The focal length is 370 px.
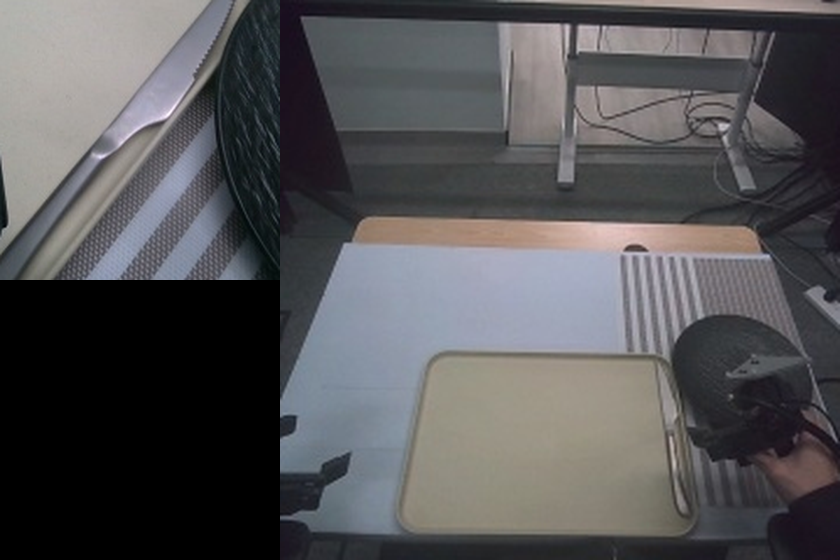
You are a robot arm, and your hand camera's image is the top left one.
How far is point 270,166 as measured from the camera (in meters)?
0.153

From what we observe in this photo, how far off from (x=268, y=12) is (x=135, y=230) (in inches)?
4.77

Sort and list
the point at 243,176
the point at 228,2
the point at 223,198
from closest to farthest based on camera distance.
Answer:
the point at 243,176 < the point at 223,198 < the point at 228,2

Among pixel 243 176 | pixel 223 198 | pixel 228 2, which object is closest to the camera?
pixel 243 176

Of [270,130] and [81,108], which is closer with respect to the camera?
[270,130]

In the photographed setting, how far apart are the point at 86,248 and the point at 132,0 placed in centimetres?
13.4

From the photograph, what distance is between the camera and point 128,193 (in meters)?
0.173

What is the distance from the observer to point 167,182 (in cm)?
17.3

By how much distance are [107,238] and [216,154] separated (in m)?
0.064

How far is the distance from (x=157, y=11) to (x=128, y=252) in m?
0.127

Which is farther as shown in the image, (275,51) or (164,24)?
(164,24)

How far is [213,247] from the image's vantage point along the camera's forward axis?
0.162 m

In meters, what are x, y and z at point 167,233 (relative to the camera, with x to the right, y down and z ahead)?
(0.013, 0.042, 0.166)

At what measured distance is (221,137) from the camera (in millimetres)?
152

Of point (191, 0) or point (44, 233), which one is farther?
point (191, 0)

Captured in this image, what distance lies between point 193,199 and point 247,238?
2.9 centimetres

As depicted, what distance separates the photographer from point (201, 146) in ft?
0.581

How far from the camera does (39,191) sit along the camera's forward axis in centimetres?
17.4

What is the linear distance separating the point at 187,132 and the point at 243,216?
0.174ft

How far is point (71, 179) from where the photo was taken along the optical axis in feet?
0.570

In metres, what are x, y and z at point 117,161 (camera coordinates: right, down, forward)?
(-0.011, 0.010, 0.175)

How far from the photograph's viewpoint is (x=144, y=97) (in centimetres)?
18.3

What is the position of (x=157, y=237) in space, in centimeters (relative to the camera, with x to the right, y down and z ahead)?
(0.8, 4.4, 16.5)
